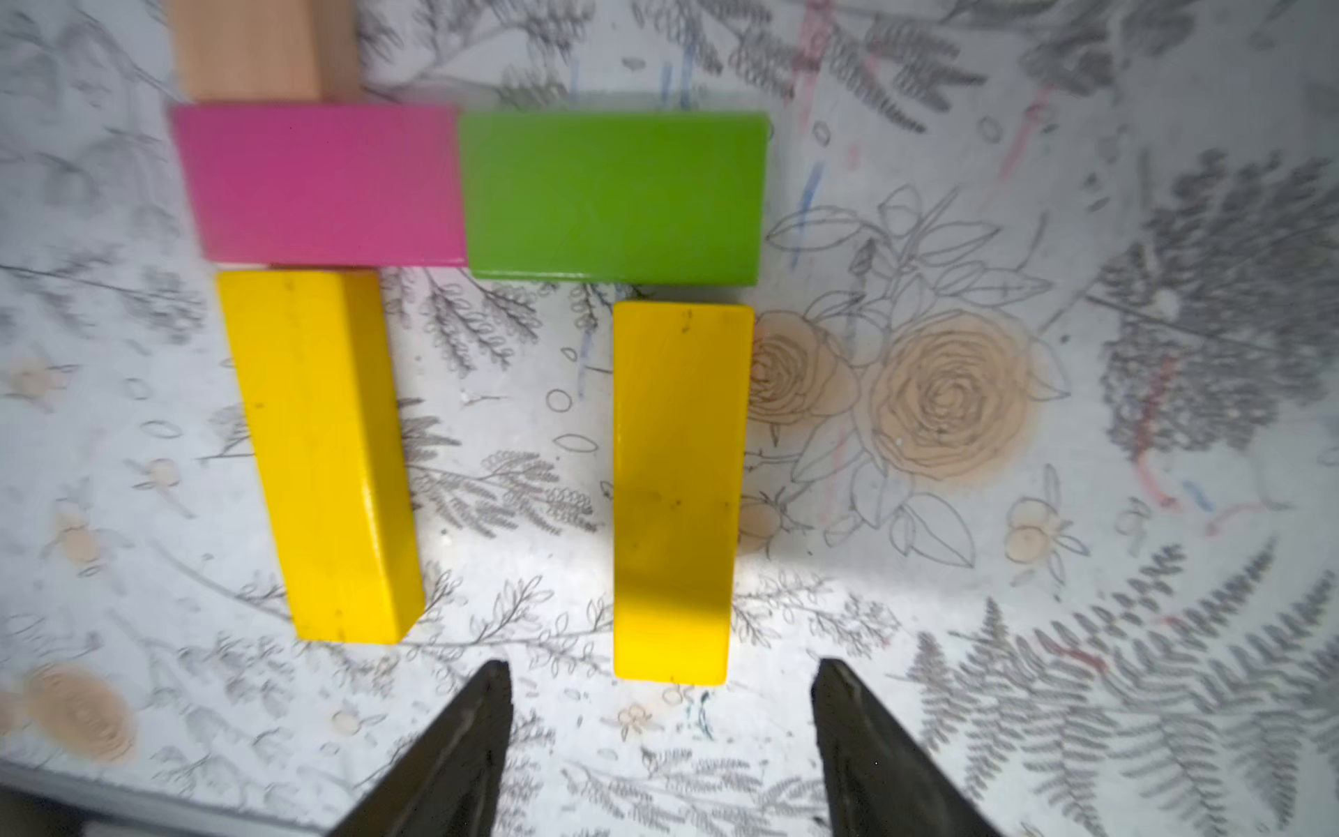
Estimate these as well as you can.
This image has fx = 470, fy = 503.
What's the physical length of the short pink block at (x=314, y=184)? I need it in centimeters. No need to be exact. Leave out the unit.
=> 6
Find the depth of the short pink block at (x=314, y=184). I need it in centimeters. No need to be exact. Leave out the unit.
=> 10
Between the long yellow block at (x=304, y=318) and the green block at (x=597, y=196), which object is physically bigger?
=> long yellow block
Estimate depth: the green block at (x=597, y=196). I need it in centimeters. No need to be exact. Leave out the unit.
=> 9
